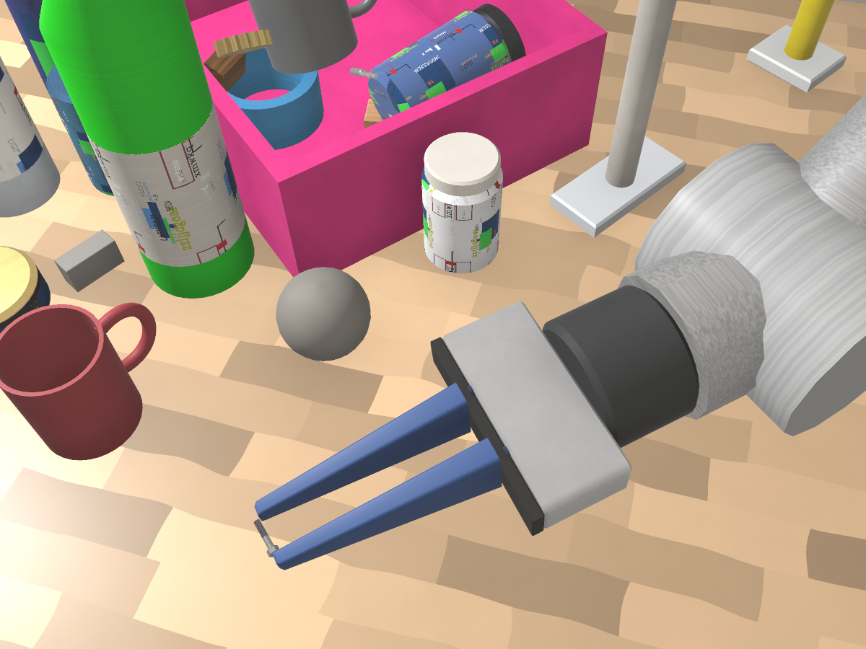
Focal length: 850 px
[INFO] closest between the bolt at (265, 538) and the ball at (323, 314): The bolt
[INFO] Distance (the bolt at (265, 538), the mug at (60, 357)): 0.323 m
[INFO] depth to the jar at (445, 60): 0.699 m
